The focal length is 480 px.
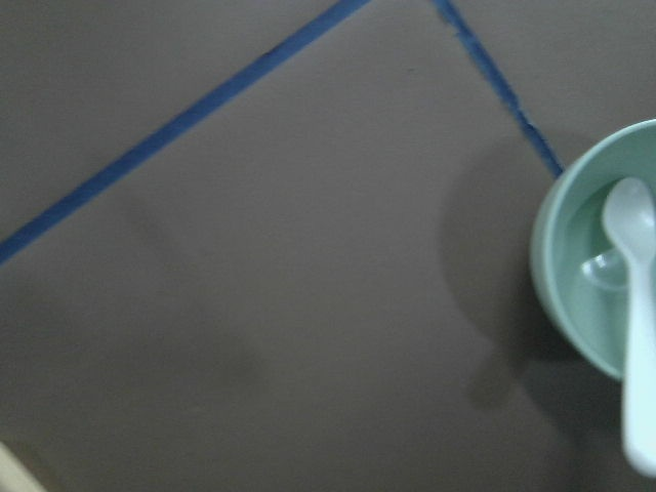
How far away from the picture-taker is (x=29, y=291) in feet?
0.89

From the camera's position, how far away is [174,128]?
10.68 inches

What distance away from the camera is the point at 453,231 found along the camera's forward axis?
27.8cm

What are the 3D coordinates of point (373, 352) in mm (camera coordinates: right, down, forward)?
(26, 60, 278)

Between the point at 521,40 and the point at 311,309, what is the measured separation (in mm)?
198

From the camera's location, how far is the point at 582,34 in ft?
0.91

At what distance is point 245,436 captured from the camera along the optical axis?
0.28 metres

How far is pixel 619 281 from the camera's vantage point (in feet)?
0.90

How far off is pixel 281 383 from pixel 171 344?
67mm

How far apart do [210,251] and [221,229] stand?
0.048ft

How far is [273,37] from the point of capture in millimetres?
272

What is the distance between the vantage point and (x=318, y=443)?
0.28m

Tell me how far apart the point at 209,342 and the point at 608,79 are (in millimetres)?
279

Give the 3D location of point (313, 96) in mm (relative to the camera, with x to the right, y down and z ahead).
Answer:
(-9, -87, 274)

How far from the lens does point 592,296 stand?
10.66 inches

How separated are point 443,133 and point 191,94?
146 mm

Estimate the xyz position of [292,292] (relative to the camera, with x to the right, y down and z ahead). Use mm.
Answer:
(-21, 25, 276)

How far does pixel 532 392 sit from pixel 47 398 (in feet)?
0.93
